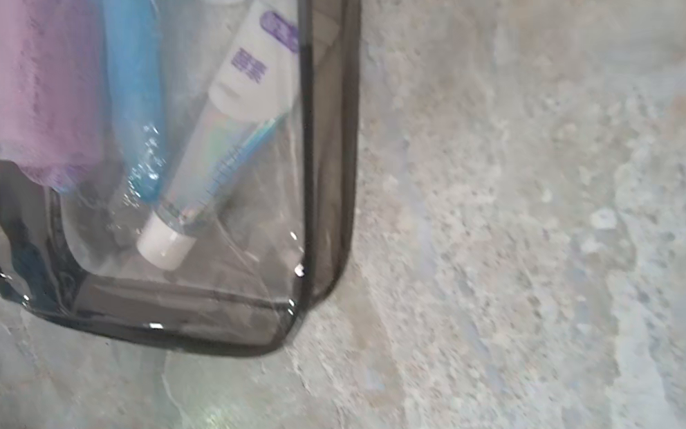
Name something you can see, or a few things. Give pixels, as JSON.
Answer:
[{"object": "clear toiletry pouch", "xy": [144, 72]}]

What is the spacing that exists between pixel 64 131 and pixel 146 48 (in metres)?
0.04

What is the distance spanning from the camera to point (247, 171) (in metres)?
0.18

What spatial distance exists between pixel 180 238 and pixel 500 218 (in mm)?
119

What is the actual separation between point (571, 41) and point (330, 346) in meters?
0.12

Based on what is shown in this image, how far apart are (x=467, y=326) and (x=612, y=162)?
6.1 cm

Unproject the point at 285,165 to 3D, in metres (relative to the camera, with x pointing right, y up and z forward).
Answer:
(-0.023, 0.017, 0.175)

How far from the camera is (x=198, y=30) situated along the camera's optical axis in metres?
0.18

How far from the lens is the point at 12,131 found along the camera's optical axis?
0.504 feet

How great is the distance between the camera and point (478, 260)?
16.1 centimetres

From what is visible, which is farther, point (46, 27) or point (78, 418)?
point (78, 418)

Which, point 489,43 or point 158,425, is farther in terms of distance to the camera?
point 158,425

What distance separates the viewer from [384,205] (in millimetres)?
167

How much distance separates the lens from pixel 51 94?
0.516 feet

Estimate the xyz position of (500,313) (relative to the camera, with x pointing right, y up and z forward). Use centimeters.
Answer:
(4.8, -3.0, 16.1)

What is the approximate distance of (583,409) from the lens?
0.16 m

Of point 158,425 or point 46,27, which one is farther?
point 158,425

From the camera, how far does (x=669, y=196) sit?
0.479 feet
